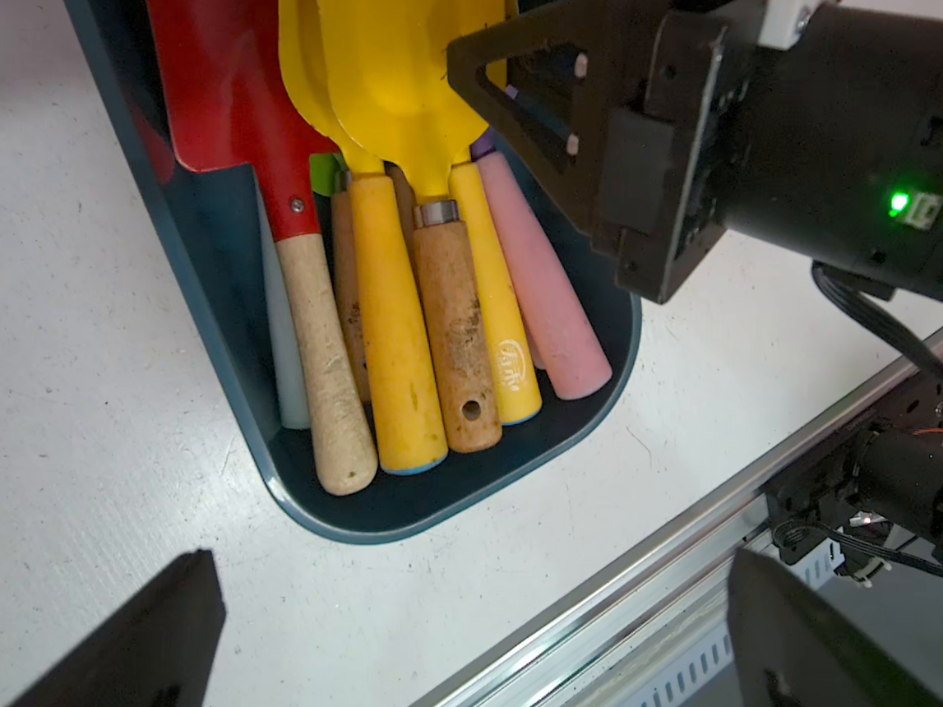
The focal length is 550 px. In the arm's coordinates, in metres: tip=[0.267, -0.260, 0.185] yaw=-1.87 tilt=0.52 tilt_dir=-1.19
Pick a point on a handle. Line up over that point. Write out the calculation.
Handle: at (409, 424)
Where the gripper would land: (338, 377)
Gap right in the image ≈ 0.021 m
Gap up in the image ≈ -0.014 m
Image right, in the arm's axes = (cos(yaw), sin(yaw)) = (cos(-1.87), sin(-1.87)) = (-0.295, -0.956)
Image up, in the arm's axes = (-sin(yaw), cos(yaw)) = (0.956, -0.295)
Move = gap right × image right + gap up × image up = 0.021 × (-0.295, -0.956) + (-0.014) × (0.956, -0.295) = (-0.020, -0.016) m
Goal = tip + move = (0.267, -0.260) + (-0.020, -0.016) = (0.247, -0.276) m
Length of the move = √((-0.020)² + (-0.016)²) = 0.026 m
Lined up before moving (within 0.02 m)? 0.026 ≥ 0.02, so no
